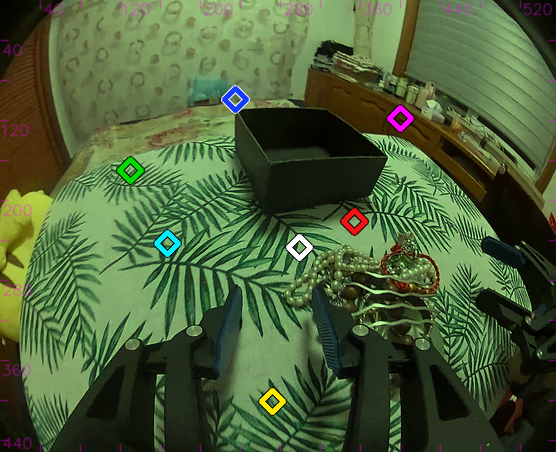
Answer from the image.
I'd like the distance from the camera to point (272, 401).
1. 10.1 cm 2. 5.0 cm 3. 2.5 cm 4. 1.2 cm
1
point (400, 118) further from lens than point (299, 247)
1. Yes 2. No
1
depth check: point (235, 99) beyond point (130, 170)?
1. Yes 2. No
1
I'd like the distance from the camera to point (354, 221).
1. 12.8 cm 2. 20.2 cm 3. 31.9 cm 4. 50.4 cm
2
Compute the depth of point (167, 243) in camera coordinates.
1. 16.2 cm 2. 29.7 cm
1
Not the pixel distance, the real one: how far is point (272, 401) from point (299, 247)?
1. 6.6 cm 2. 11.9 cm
2
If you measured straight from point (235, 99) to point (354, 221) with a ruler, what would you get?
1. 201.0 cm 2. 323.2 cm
1
